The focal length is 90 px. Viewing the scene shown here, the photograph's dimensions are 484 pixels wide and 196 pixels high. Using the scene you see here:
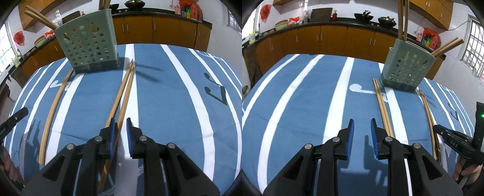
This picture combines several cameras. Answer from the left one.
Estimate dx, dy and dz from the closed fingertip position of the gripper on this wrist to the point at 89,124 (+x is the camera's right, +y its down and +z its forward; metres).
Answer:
(-0.051, 0.005, 0.008)

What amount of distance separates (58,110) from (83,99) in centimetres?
6.4

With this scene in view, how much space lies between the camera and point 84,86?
0.637 feet

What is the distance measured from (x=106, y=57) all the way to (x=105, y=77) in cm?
4.6

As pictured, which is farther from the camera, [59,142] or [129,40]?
[129,40]

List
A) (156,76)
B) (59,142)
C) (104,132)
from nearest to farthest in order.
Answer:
(104,132), (59,142), (156,76)

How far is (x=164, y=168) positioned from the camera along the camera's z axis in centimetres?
5.4

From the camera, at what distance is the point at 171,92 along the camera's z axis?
0.496 ft

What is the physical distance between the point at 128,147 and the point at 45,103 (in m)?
0.228

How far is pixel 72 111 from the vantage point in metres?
0.158

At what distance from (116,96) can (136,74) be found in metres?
0.073

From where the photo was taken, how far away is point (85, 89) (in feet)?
0.613

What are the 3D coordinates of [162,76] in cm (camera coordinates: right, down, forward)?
(8.9, -4.7, 18.0)

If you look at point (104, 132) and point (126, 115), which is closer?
point (104, 132)

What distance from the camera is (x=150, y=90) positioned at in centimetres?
16.1

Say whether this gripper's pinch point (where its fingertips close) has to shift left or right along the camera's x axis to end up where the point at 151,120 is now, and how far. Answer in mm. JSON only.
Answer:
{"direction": "right", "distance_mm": 43}

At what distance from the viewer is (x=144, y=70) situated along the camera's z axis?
197 millimetres

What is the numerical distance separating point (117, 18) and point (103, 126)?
1.299 meters

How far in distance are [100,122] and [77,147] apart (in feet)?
0.230

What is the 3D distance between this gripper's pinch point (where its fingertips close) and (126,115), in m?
0.016

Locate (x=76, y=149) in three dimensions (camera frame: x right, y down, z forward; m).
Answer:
(-0.038, 0.045, 0.065)

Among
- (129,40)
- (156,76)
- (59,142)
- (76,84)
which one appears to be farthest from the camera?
(129,40)

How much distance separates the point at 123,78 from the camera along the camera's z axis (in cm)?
19.1

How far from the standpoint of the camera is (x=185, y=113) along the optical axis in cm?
12.2

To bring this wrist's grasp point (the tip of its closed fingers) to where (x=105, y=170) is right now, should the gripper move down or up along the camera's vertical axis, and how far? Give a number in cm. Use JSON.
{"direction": "down", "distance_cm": 5.3}

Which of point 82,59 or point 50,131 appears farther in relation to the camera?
point 82,59

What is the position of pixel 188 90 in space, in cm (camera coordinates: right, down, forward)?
(13.5, -1.6, 14.7)
